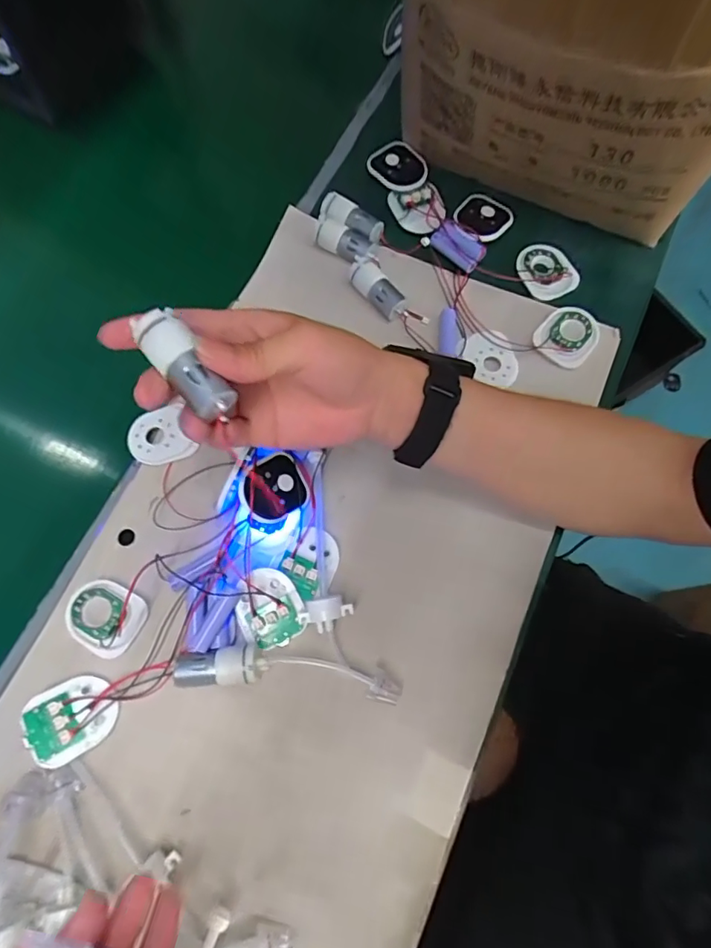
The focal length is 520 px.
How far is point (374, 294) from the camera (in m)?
0.44
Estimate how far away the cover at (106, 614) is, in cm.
38.8
